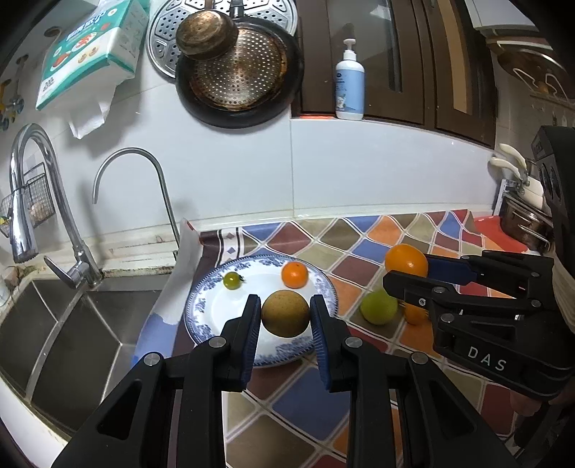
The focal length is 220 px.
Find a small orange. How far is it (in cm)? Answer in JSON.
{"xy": [295, 274], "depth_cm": 32.6}
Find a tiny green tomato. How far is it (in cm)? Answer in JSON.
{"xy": [233, 280], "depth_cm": 33.6}
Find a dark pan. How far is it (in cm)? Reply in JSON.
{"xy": [239, 72], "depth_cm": 27.3}
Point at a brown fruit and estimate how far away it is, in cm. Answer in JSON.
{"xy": [285, 313], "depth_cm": 10.7}
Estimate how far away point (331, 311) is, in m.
0.282
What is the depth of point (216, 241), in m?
0.443
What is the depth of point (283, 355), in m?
0.229
